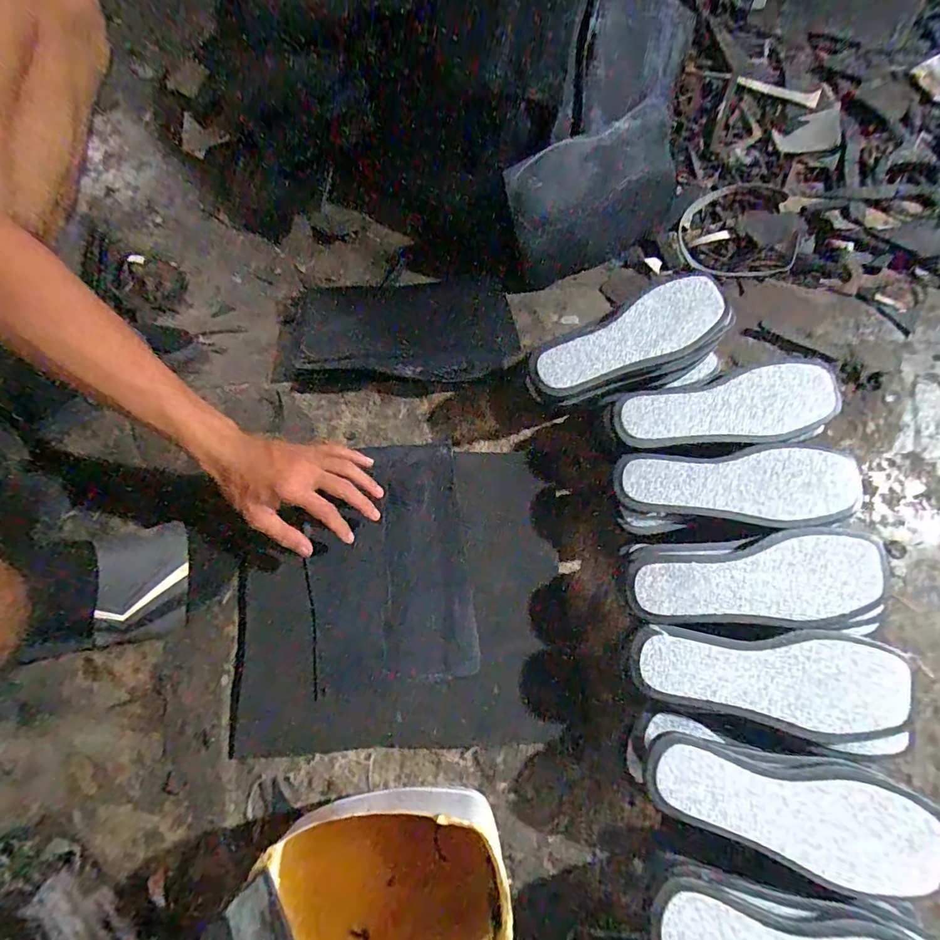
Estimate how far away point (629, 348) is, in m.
0.501
